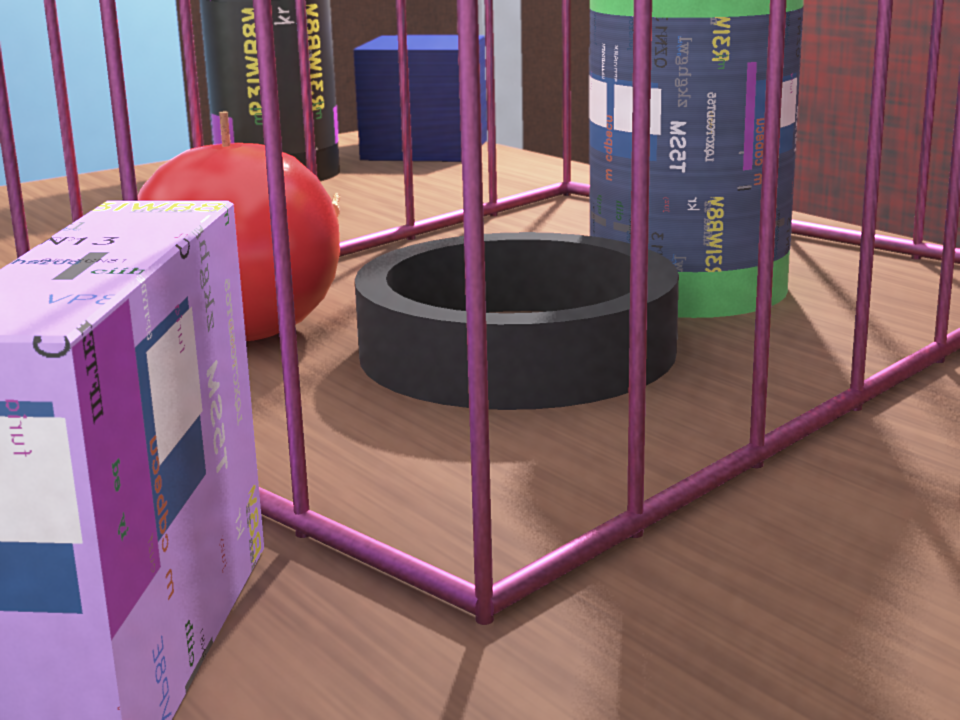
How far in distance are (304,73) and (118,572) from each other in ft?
0.98

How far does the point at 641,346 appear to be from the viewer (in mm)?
276

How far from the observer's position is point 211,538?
252mm

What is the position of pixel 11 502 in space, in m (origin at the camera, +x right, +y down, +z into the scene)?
(-0.068, 0.021, 0.197)

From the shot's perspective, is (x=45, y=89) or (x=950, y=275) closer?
(x=950, y=275)

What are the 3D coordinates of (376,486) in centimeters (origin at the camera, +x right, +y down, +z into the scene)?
(-2.4, 3.0, 31.8)

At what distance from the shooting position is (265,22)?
0.26 m

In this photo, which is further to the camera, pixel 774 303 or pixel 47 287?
pixel 774 303

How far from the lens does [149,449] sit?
0.718 feet

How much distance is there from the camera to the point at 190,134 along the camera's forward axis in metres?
3.46

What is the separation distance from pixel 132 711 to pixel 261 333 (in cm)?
20.4

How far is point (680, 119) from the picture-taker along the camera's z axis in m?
0.41

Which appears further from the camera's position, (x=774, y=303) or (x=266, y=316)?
(x=774, y=303)

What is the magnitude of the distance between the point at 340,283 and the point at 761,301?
20.2cm

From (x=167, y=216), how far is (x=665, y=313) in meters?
0.17

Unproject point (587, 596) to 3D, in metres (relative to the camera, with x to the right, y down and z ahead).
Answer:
(0.021, 0.047, 0.268)

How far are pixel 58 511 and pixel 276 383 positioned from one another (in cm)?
18.8

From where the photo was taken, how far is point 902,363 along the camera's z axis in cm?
36.9

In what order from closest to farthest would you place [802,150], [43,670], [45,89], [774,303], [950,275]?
[43,670], [950,275], [774,303], [802,150], [45,89]

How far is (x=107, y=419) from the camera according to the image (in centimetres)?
20.1

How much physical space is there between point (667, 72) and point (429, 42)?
28.9cm

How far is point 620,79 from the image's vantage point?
0.42 metres

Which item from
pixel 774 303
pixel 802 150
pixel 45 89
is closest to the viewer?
pixel 774 303
